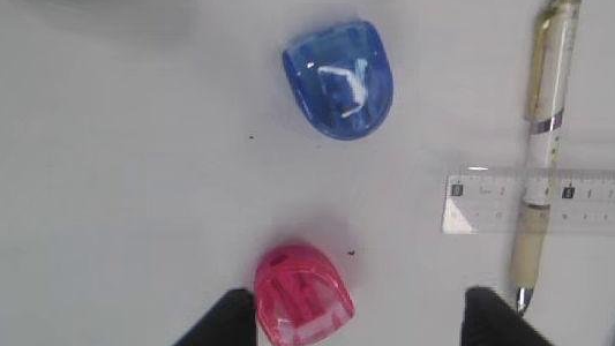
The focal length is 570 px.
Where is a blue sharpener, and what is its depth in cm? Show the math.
Location: (340, 77)
Edge pixels: (323, 26), (360, 138)
Size in the image = sqrt((360 - 323)^2 + (138 - 26)^2) = 118 px
Physical size ≈ 4.3 cm
Depth = focal length * physical size / size in the image = 570 * 4.3 / 118 = 20.8 cm
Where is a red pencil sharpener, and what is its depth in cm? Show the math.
Location: (304, 298)
Edge pixels: (275, 248), (320, 339)
Size in the image = sqrt((320 - 275)^2 + (339 - 248)^2) = 102 px
Physical size ≈ 4.1 cm
Depth = focal length * physical size / size in the image = 570 * 4.1 / 102 = 22.9 cm
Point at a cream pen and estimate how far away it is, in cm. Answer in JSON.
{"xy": [540, 128], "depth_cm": 23.4}
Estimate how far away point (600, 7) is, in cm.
23.1
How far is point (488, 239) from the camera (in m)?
0.252
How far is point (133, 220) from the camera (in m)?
0.221
